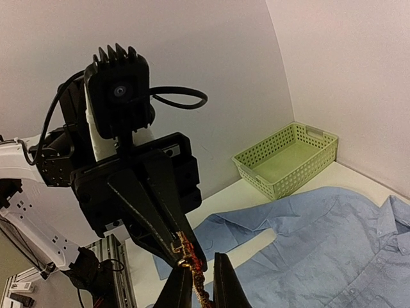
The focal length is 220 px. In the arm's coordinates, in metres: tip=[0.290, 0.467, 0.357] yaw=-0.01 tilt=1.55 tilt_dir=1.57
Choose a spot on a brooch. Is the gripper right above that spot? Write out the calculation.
Brooch: at (200, 279)
Where the gripper would land: (202, 271)
Gap right in the image: about -0.002 m
Gap up in the image: about -0.002 m
Image right, in the arm's axes = (cos(yaw), sin(yaw)) = (cos(-0.01), sin(-0.01)) = (1.000, -0.010)
Image up, in the arm's axes = (-sin(yaw), cos(yaw)) = (0.010, 1.000)
Move = gap right * image right + gap up * image up = -0.002 * (1.000, -0.010) + (-0.002) * (0.010, 1.000) = (-0.002, -0.002) m
Goal = tip + move = (0.290, 0.467) + (-0.002, -0.002) = (0.288, 0.465) m
Length of the move = sqrt((-0.002)^2 + (-0.002)^2) = 0.003 m
Lined up (within 0.02 m)? 0.003 < 0.02, so yes
